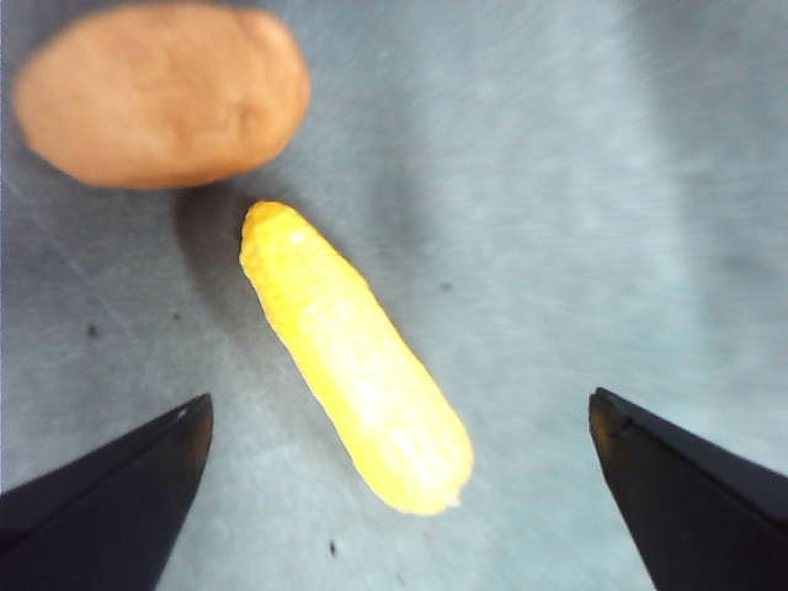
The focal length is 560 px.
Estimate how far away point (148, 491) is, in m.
0.10
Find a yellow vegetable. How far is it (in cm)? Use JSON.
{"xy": [351, 352], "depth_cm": 20.2}
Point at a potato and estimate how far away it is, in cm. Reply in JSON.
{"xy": [159, 94], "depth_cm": 17.2}
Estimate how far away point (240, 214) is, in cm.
23.2
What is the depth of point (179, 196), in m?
0.22
